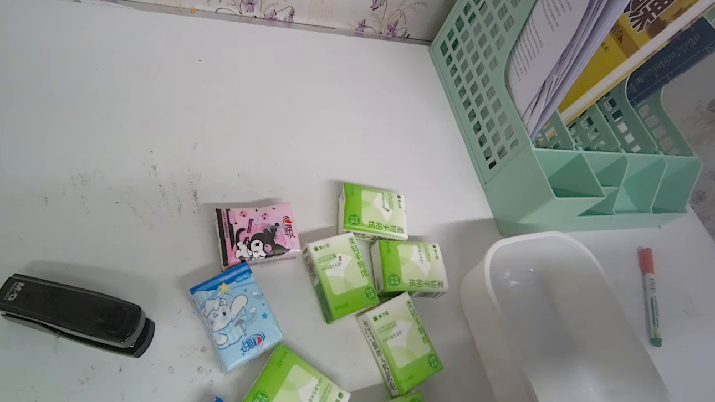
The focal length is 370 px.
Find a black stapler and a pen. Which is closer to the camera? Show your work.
Black stapler: pixel (74, 315), depth ≈ 26.7 cm
Pen: pixel (650, 298), depth ≈ 50.8 cm
Compare the depths: 26.7 < 50.8
Closer: black stapler
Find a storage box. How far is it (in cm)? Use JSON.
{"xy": [562, 325], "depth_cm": 43.8}
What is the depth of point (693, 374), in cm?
47.7
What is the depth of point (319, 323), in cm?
36.4
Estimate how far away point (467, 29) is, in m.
0.540
